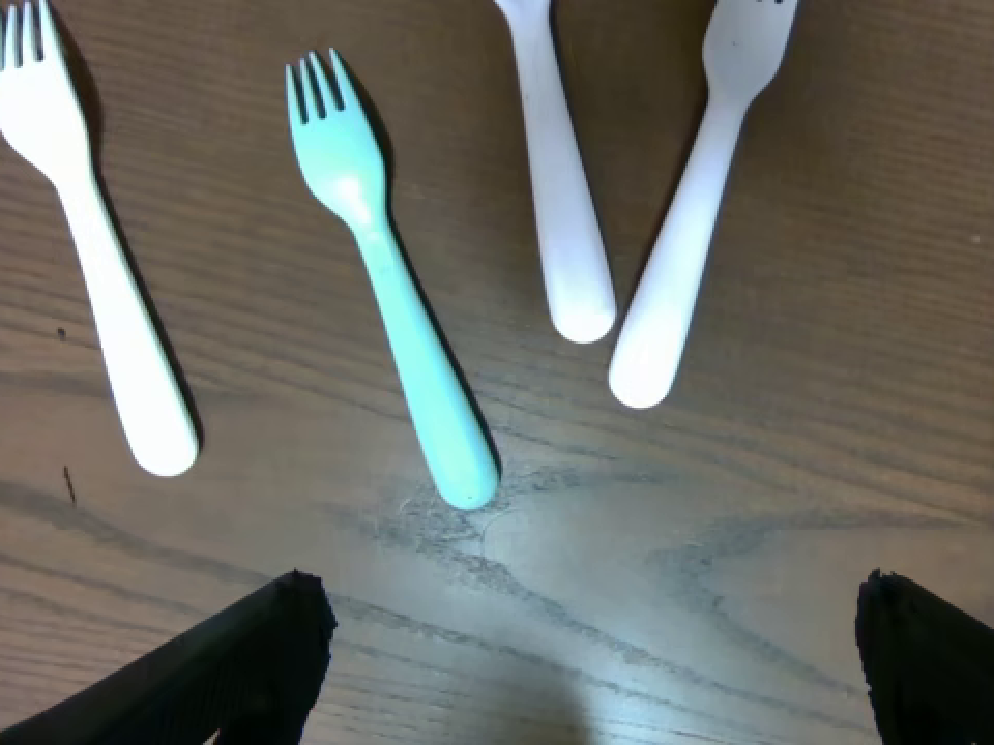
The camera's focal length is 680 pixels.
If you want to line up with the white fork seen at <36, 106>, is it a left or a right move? Compared with the jaws, the white fork seen at <36, 106> is off to the left.
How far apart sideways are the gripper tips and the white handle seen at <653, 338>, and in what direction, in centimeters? The lateral move that lines the hand up with the white handle seen at <653, 338> is 2.3 centimeters right.
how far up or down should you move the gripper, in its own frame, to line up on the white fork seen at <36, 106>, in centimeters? In the tool frame, the vertical correction needed to align with the white fork seen at <36, 106> is 5.5 centimeters up.
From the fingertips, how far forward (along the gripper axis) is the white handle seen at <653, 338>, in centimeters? In the gripper's forward direction, the gap from the tips to the white handle seen at <653, 338> measures 13.8 centimeters.
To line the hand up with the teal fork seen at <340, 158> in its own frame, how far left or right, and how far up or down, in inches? The sideways and vertical offset from the gripper's axis to the teal fork seen at <340, 158> is 3.1 inches left and 1.6 inches up.
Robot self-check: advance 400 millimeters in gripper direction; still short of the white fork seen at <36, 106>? no
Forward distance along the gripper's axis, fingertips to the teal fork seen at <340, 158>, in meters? The fingertips would come level with the teal fork seen at <340, 158> after a forward move of 0.150 meters.
